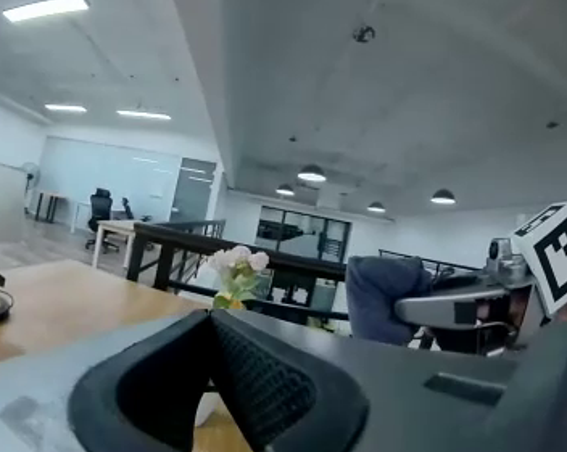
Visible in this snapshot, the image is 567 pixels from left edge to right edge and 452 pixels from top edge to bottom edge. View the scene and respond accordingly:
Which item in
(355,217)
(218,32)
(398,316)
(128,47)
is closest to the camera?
(398,316)

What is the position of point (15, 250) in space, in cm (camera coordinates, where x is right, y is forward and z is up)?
(-330.6, 189.8, -46.4)

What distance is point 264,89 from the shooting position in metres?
3.572

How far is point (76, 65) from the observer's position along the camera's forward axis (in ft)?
8.657

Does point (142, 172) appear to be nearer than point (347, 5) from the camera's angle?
No

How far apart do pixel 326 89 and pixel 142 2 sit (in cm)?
279.4

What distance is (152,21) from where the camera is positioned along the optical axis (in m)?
2.100

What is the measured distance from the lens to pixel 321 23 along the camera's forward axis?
2216 mm

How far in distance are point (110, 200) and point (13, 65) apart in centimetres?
359.0

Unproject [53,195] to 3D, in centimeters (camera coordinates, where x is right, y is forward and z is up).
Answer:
(-469.6, 356.4, 51.8)

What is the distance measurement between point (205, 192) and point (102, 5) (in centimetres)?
383.0

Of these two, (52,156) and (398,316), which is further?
(52,156)

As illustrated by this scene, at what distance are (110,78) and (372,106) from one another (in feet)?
15.344

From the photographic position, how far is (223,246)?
998 millimetres

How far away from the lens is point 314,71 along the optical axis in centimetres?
306.4

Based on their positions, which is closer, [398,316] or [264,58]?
[398,316]

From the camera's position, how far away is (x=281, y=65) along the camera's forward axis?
9.800 feet

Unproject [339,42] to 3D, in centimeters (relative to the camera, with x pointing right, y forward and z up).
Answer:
(78.7, 248.9, 207.6)

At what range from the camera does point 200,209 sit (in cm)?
486.7

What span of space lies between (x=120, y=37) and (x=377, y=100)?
156.48 inches

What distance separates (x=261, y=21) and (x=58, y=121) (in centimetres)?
517.4

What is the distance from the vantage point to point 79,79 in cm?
308.5

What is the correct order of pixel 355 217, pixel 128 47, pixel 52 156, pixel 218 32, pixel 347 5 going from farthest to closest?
1. pixel 355 217
2. pixel 52 156
3. pixel 128 47
4. pixel 347 5
5. pixel 218 32
